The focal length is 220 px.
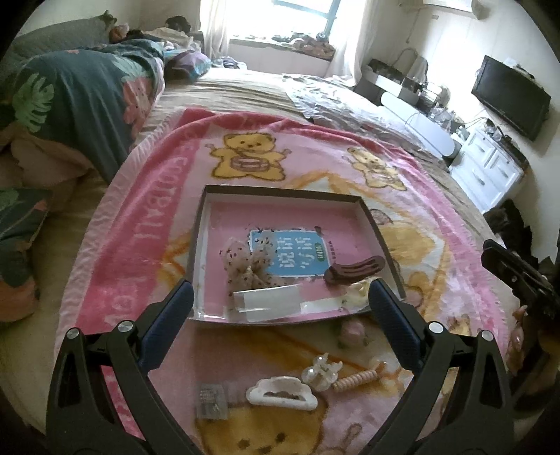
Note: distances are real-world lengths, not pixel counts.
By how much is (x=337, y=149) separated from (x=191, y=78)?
87.0 cm

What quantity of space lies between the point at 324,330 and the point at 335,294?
0.06 meters

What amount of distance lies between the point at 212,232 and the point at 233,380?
22.1 centimetres

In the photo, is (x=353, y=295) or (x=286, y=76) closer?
(x=353, y=295)

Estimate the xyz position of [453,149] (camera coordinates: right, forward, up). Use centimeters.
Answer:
(140.0, 123.8, 59.4)

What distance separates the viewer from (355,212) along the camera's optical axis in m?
0.42

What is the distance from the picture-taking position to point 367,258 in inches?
13.93

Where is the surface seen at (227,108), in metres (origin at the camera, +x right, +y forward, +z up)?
(-0.194, 0.707, 0.427)

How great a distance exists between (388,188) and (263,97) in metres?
0.69

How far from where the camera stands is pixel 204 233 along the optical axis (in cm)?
32.2

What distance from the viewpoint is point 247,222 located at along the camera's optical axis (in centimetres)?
35.7

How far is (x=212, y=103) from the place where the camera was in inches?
28.25

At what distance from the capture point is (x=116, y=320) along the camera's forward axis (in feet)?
0.66

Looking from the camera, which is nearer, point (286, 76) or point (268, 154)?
point (268, 154)

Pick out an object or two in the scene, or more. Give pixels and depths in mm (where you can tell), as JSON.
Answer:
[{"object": "brown hair clip", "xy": [353, 271], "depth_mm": 316}, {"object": "pink teddy-bear blanket", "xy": [147, 224], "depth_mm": 312}, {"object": "beige spiral hair tie", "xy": [355, 376]}, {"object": "speckled fabric bow", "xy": [245, 263], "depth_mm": 275}, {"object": "shallow cardboard tray", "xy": [280, 191], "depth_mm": 383}, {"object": "small clear packet", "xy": [210, 401]}]

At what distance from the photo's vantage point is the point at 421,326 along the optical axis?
0.217ft

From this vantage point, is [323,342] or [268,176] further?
[268,176]

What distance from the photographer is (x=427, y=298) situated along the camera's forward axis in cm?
32.5
